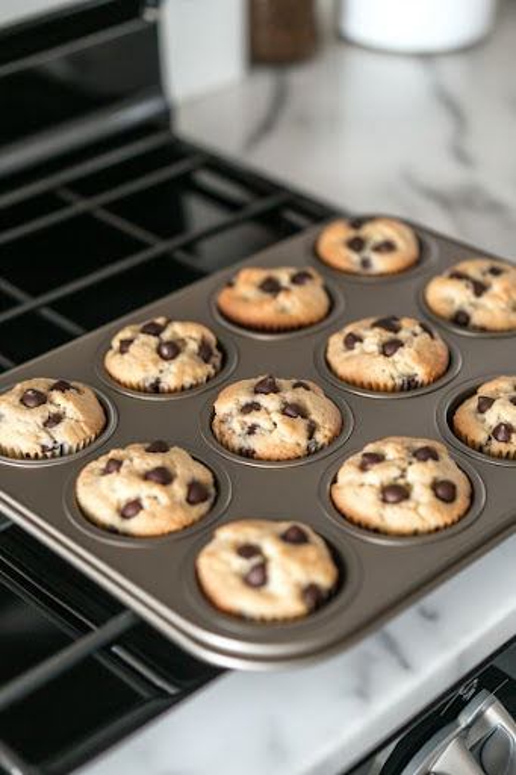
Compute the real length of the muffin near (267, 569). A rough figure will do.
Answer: 3 inches.
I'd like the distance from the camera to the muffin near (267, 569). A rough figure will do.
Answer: 35 inches.
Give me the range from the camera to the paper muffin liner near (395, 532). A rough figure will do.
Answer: 36 inches.
